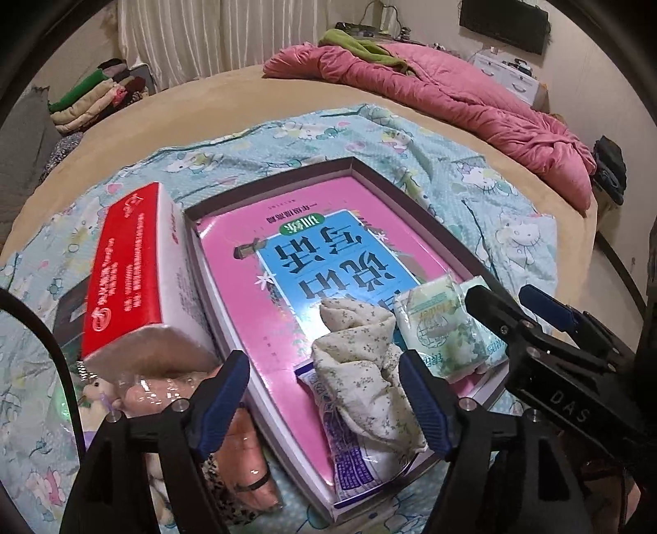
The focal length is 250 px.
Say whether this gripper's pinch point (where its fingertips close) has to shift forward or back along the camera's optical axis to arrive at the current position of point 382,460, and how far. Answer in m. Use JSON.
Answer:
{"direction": "back", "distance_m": 0.019}

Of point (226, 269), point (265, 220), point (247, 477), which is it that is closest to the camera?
point (247, 477)

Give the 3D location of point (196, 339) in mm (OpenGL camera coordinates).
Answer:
(-79, -32, -136)

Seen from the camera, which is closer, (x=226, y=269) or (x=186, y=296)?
(x=186, y=296)

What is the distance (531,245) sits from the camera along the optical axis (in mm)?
256

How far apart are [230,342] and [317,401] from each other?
7.9cm

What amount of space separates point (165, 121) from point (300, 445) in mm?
841

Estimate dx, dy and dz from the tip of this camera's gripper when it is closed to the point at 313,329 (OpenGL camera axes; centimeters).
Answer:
(-1.0, 0.2, -6.3)

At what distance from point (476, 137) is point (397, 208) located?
479mm

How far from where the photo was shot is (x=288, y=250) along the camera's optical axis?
237 mm

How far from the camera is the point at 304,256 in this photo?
23.4cm

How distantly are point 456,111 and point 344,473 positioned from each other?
2.452 ft

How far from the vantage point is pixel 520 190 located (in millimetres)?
346

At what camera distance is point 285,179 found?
0.906 ft

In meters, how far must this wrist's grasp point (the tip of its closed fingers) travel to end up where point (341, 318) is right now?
0.021

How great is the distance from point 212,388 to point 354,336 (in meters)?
0.075

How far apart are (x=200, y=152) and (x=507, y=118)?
739 millimetres

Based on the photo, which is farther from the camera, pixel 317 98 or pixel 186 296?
pixel 317 98

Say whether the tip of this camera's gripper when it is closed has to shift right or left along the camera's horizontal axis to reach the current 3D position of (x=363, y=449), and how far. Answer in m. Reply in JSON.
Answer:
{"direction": "right", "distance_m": 0.020}

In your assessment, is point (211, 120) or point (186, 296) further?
point (211, 120)

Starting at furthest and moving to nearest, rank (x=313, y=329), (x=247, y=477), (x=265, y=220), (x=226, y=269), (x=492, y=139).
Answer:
(x=492, y=139) > (x=265, y=220) > (x=226, y=269) > (x=313, y=329) > (x=247, y=477)

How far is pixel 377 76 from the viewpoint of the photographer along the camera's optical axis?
22.47 inches

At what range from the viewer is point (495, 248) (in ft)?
0.830

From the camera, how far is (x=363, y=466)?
0.112 metres

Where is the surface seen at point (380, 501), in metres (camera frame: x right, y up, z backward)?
(0.033, -0.130, -0.109)

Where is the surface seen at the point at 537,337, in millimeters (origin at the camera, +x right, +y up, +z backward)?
(92, -22, -80)

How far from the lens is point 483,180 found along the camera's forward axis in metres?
0.338
